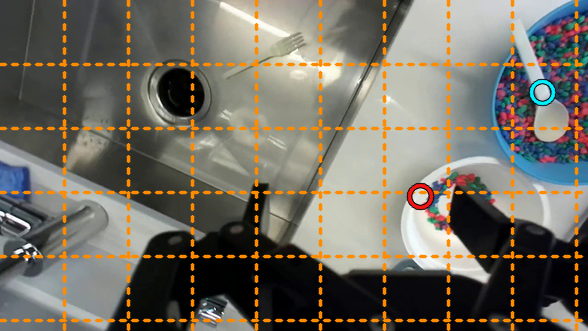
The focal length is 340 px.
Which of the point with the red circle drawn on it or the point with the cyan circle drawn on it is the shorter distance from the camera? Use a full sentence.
When the point with the red circle drawn on it and the point with the cyan circle drawn on it are compared by distance to the camera, the closer is the point with the cyan circle drawn on it.

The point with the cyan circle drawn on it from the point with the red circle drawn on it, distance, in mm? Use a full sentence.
A string stretched from the point with the cyan circle drawn on it to the point with the red circle drawn on it would measure 168 mm.

